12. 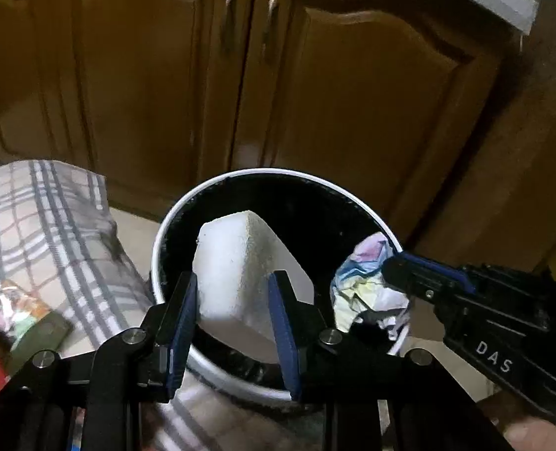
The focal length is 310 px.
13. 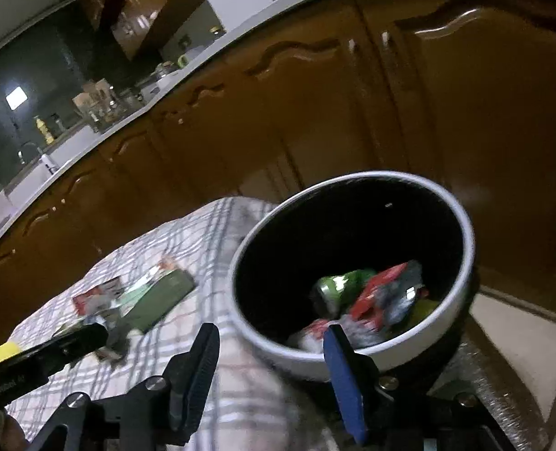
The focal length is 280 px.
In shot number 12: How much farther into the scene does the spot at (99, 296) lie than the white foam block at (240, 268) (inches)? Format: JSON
{"estimate_in": 2.3}

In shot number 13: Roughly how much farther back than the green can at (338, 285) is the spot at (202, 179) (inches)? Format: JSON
{"estimate_in": 46.8}

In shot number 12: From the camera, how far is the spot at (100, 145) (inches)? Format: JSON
{"estimate_in": 25.9}

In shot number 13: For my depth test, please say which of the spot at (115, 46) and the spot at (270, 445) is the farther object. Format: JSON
{"estimate": "spot at (115, 46)"}

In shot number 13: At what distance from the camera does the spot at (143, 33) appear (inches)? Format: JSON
{"estimate_in": 52.8}

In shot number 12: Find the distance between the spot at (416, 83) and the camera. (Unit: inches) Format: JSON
{"estimate_in": 18.0}

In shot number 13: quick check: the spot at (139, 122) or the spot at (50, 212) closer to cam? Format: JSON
{"estimate": "spot at (50, 212)"}

